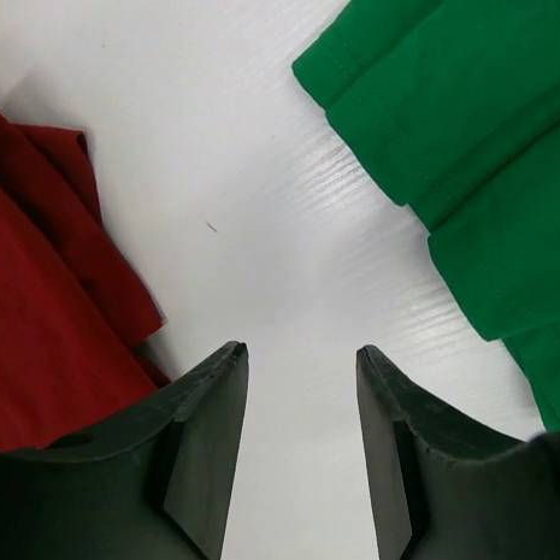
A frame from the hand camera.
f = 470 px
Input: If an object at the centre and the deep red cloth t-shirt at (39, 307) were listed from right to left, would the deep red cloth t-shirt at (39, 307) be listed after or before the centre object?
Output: after
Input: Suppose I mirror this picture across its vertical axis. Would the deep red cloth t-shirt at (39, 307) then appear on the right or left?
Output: right
